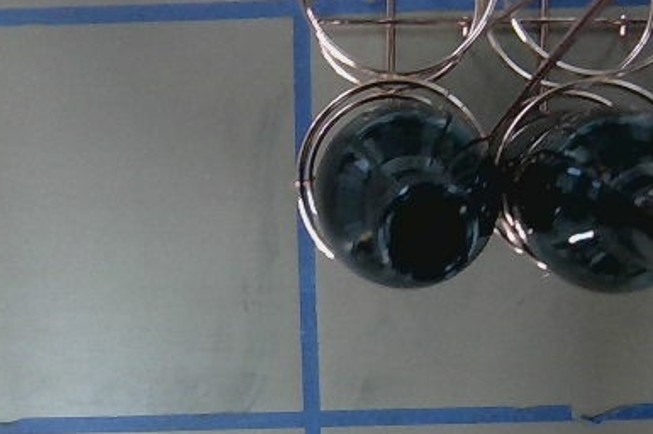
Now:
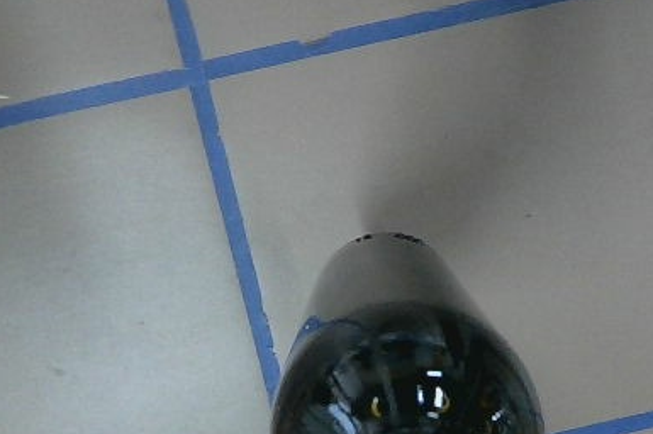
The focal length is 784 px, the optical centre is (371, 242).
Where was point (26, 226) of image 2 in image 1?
out of view
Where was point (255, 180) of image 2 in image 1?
out of view
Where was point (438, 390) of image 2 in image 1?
out of view
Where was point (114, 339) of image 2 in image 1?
out of view
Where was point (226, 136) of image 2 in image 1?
out of view
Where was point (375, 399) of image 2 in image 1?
out of view
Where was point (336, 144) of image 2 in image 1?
out of view
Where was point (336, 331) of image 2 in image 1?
out of view
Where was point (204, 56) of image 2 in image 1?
out of view
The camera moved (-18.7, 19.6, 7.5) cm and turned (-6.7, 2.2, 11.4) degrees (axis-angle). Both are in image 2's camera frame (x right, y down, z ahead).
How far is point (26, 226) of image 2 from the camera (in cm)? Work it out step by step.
Same point in image 1: out of view, so can't triangulate
Estimated depth ≈ 40.3 cm
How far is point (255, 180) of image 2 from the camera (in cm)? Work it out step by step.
Same point in image 1: out of view, so can't triangulate
Estimated depth ≈ 40.5 cm
